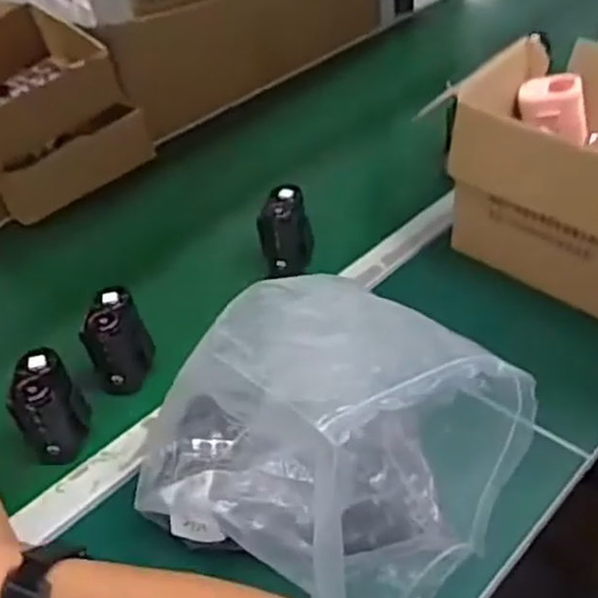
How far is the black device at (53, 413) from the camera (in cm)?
64.2
